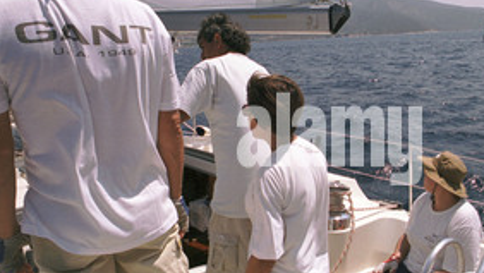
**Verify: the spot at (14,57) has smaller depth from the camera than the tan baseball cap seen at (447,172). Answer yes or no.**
Yes

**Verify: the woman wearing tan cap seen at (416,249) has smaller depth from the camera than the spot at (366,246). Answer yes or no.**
Yes

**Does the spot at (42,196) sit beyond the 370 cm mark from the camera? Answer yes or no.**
No

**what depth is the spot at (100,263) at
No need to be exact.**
186 cm

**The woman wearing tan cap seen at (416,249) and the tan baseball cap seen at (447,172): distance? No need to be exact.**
40 cm

